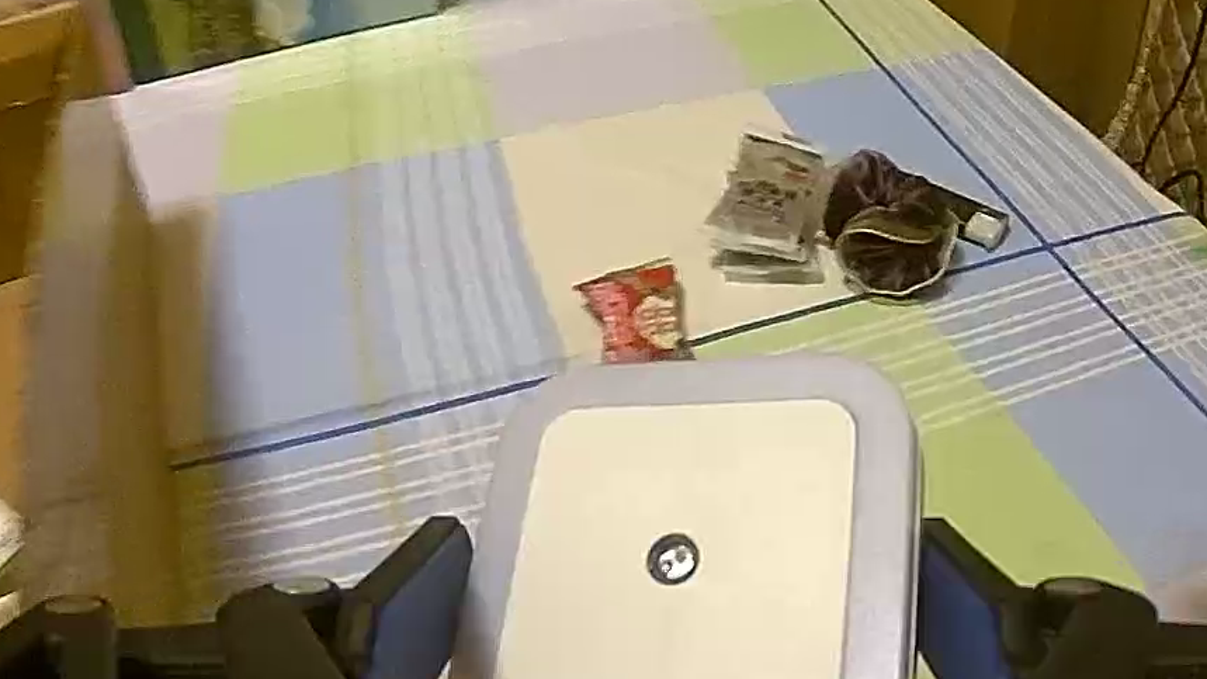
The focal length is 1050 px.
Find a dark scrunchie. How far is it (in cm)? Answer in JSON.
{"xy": [888, 236], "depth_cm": 42.2}
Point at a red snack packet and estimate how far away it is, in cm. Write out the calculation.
Pixel: (635, 314)
Endpoints: (595, 320), (681, 308)
Size in the image = sqrt((681 - 595)^2 + (320 - 308)^2) = 87 px
Actual size ≈ 3.4 cm
Distance = focal length * actual size / size in the image = 1050 * 3.4 / 87 = 41.0 cm
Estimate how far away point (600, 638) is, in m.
0.13
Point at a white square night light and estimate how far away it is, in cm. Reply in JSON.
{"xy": [684, 581], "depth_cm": 13.4}
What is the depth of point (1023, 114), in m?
0.56
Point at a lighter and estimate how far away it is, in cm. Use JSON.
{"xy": [980, 222], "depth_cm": 46.5}
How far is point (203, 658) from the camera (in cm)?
8.9
